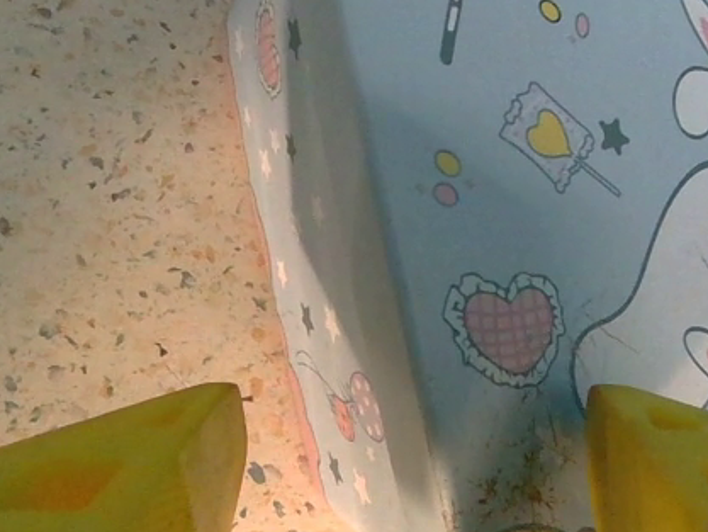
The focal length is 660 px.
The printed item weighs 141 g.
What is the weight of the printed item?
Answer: 141 g
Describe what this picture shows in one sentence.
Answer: Two yellow gripper fingers are seen above a pale-blue, box-like object printed with hearts, stars and other cartoon designs, beside a speckled beige surface.
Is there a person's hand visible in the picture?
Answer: No, there isn't.
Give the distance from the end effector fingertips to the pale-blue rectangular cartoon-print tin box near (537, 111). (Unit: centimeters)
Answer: Around 4.9 centimetres.
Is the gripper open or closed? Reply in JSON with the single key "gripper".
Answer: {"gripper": "open"}
